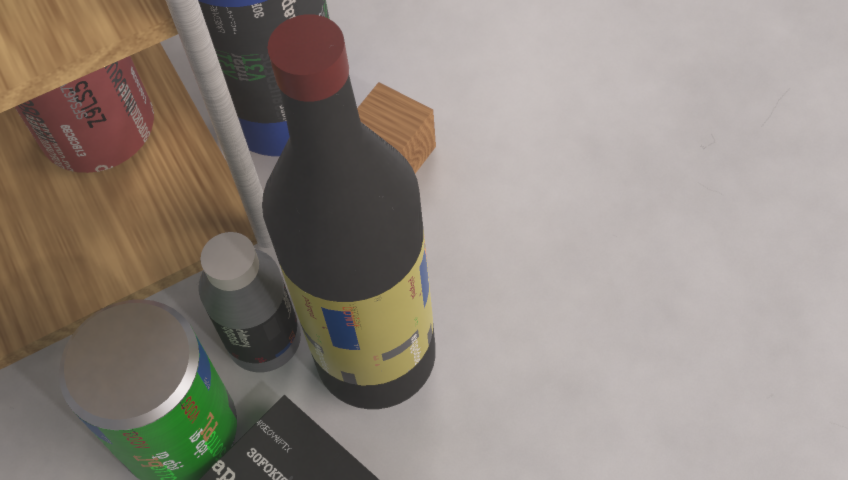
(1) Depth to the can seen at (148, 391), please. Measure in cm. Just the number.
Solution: 56.4
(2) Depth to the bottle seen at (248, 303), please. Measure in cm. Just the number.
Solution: 61.4
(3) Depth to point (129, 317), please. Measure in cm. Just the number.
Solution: 58.6
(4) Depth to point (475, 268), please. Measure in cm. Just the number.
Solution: 71.4
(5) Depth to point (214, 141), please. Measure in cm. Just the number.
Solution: 75.7
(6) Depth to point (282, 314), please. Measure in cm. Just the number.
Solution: 64.4
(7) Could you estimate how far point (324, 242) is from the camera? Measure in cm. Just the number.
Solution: 49.9
